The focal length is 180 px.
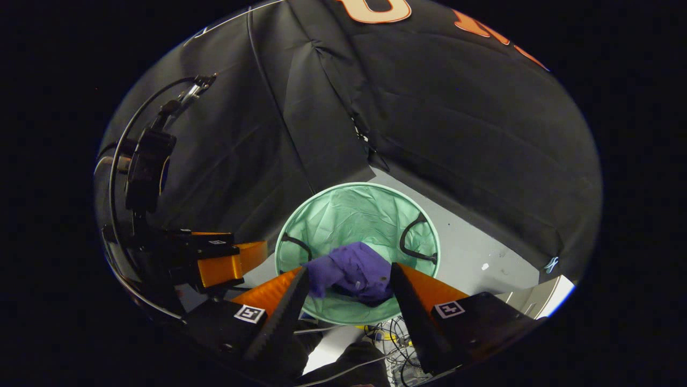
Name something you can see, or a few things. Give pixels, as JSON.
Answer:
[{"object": "hamper", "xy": [353, 210]}, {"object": "garment", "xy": [353, 271]}]

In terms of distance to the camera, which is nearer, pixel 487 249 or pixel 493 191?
pixel 493 191

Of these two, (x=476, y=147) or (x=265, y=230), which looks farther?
(x=265, y=230)

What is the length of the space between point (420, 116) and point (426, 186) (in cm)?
56.9

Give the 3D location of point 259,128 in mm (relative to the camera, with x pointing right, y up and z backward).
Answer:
(-425, 392, -715)

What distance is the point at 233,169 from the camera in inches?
29.02

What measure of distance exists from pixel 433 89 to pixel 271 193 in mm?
1023

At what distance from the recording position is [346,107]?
0.893 metres

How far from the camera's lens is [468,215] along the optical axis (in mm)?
932

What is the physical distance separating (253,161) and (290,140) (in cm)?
23.9

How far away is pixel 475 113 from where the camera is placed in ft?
1.399

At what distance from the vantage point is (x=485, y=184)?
655mm

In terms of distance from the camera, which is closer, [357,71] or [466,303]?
[466,303]

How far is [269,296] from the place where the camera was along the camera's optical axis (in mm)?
94

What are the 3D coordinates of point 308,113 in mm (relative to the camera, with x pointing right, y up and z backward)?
(-196, 517, -818)

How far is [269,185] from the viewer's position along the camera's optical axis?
0.925 m

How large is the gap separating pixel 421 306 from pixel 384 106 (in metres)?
0.922

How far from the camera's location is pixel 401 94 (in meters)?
0.615
